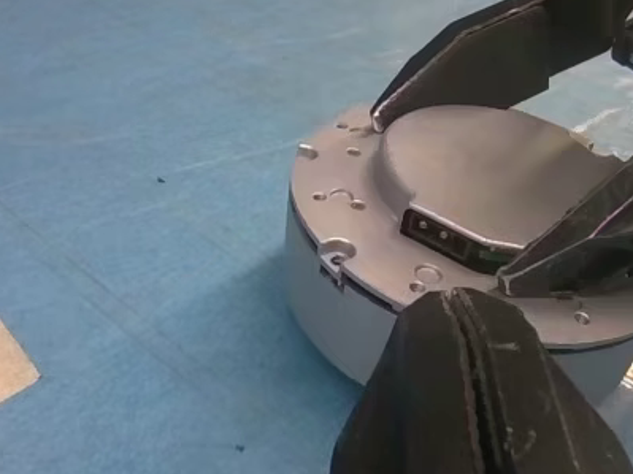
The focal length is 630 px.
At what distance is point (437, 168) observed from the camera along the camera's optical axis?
13.1 centimetres

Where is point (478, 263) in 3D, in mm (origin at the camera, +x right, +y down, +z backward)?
(31, 5, -116)

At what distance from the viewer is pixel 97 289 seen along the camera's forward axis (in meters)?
0.159

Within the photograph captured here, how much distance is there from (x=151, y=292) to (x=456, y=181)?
8.1 centimetres

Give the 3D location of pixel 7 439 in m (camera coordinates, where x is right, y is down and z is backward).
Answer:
(-0.059, 0.039, -0.124)

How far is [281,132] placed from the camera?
0.771 ft

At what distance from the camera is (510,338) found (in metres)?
0.075

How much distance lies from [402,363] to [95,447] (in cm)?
7.7

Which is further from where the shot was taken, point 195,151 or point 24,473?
point 195,151

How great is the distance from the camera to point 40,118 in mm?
223

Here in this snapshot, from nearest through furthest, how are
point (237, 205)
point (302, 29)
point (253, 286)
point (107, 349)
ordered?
point (107, 349)
point (253, 286)
point (237, 205)
point (302, 29)

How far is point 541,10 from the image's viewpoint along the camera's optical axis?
0.481ft

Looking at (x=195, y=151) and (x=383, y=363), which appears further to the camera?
(x=195, y=151)

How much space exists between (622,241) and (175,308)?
0.340 feet

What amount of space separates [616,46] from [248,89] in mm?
148

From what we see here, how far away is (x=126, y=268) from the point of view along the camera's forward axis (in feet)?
0.543

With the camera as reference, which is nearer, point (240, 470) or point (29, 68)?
point (240, 470)

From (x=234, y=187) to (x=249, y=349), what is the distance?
2.73 inches

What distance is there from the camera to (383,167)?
5.22 inches

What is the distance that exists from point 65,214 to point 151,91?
3.30 inches

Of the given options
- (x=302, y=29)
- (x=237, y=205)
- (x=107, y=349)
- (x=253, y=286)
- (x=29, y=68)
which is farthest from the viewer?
(x=302, y=29)

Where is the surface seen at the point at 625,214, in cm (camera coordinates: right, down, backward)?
(5.3, -0.4, -10.1)

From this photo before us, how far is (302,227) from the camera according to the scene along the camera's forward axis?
126mm
